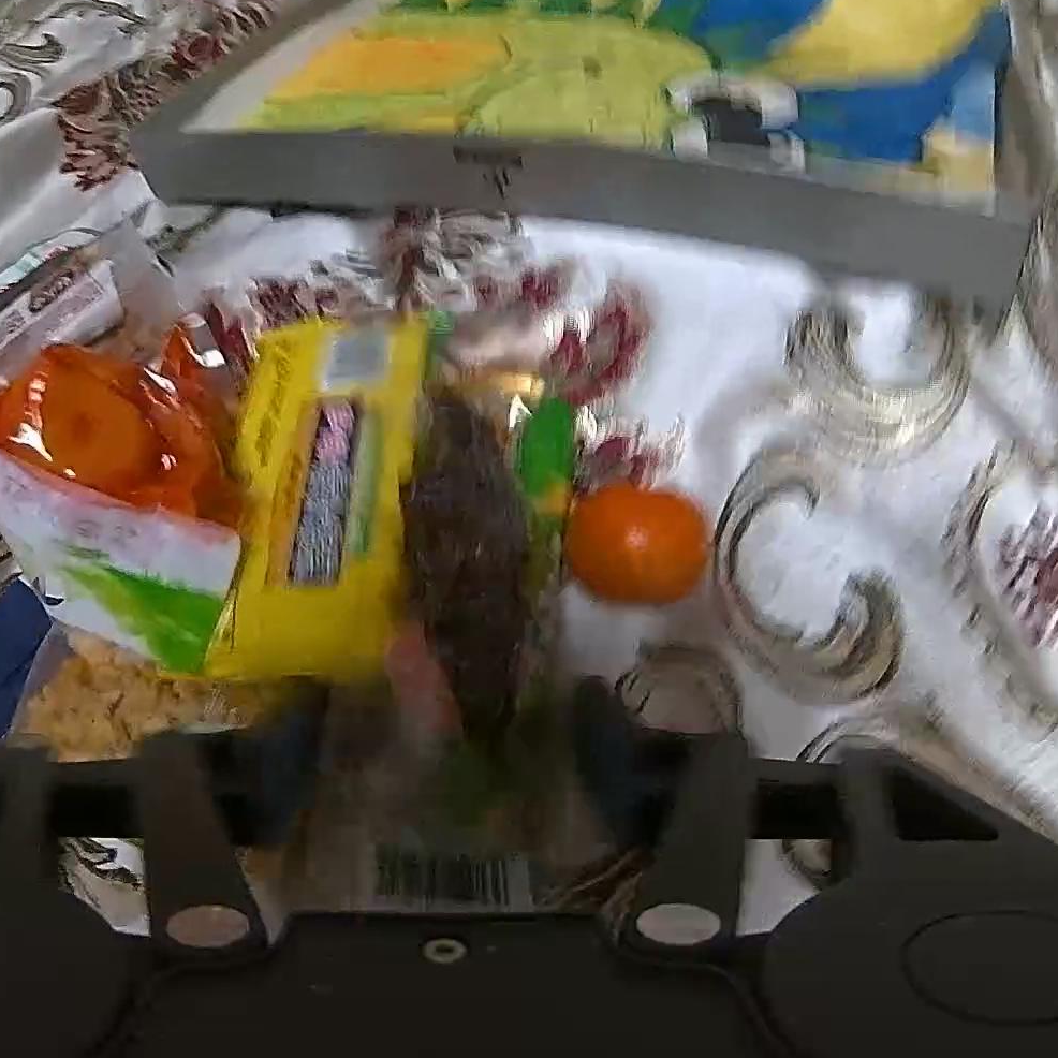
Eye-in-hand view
**Pushing the dark brown snack over toward the small orange fruit near <635, 544>: right or left, camera view?**
right

**Is it accurate to tell a viewer of this photo that the small orange fruit near <635, 544> sits on the right side of the yellow packet near <319, 501>?**
yes

